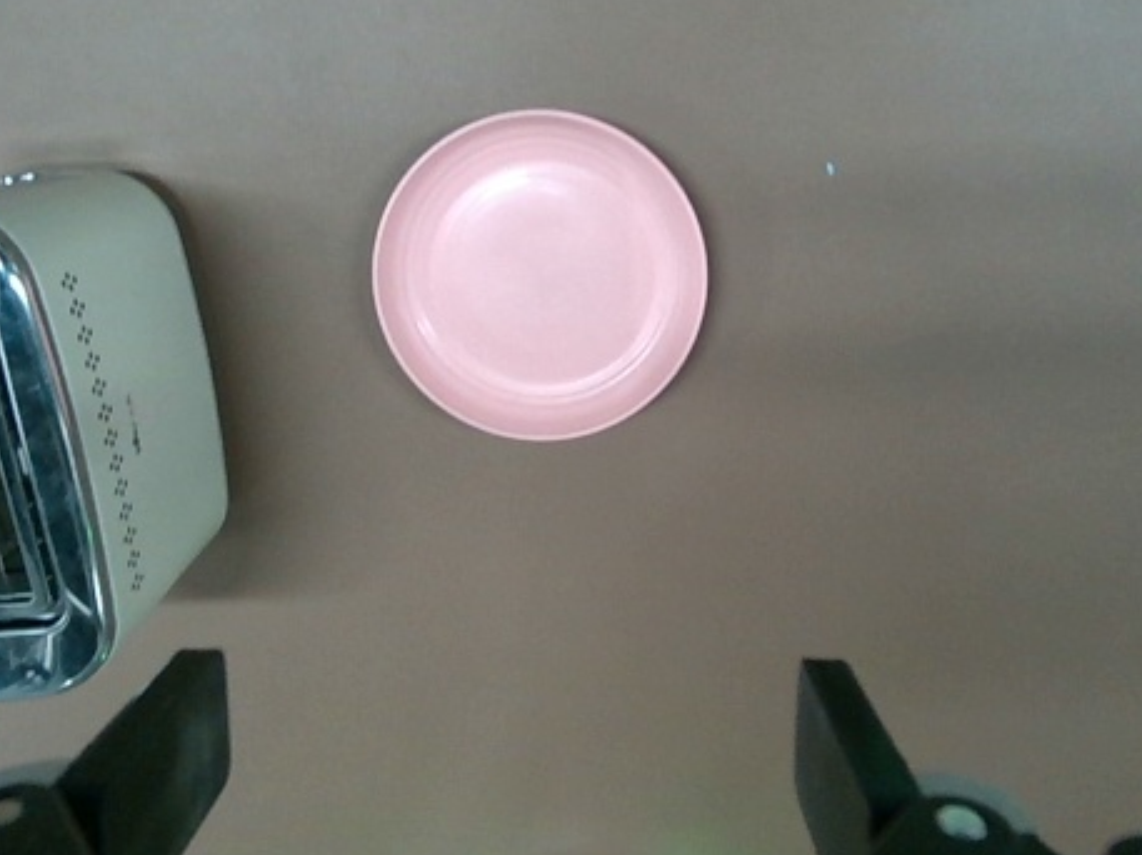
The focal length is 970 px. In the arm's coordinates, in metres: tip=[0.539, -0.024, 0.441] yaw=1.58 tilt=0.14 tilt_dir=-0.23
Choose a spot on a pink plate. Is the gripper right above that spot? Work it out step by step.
Pink plate: pixel (543, 248)
Going straight down, the gripper lands at: (582, 286)
Offset right in the image: about -0.024 m
Offset up in the image: about 0.024 m
Image right, in the arm's axes = (cos(yaw), sin(yaw)) = (cos(1.58), sin(1.58)) = (-0.009, 1.000)
Image up, in the arm's axes = (-sin(yaw), cos(yaw)) = (-1.000, -0.009)
Move = offset right * image right + offset up * image up = -0.024 * (-0.009, 1.000) + 0.024 * (-1.000, -0.009) = (-0.024, -0.024) m
New position = tip + move = (0.539, -0.024) + (-0.024, -0.024) = (0.515, -0.048) m
Distance to move = sqrt((-0.024)^2 + (-0.024)^2) = 0.034 m
Lined up (within 0.02 m)? 0.034 >= 0.02, so no
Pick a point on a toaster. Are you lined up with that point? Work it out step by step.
Toaster: pixel (13, 316)
Going straight down, the gripper lands at: (582, 286)
Offset right in the image: about -0.251 m
Offset up in the image: about 0.017 m (measured parallel to the ground, though from here the point appears below the landing spot)
Image right, in the arm's axes = (cos(yaw), sin(yaw)) = (cos(1.58), sin(1.58)) = (-0.009, 1.000)
Image up, in the arm's axes = (-sin(yaw), cos(yaw)) = (-1.000, -0.009)
Move = offset right * image right + offset up * image up = -0.251 * (-0.009, 1.000) + 0.017 * (-1.000, -0.009) = (-0.015, -0.251) m
New position = tip + move = (0.539, -0.024) + (-0.015, -0.251) = (0.524, -0.275) m
Distance to move = sqrt((-0.015)^2 + (-0.251)^2) = 0.251 m
Lined up (within 0.02 m)? 0.251 >= 0.02, so no
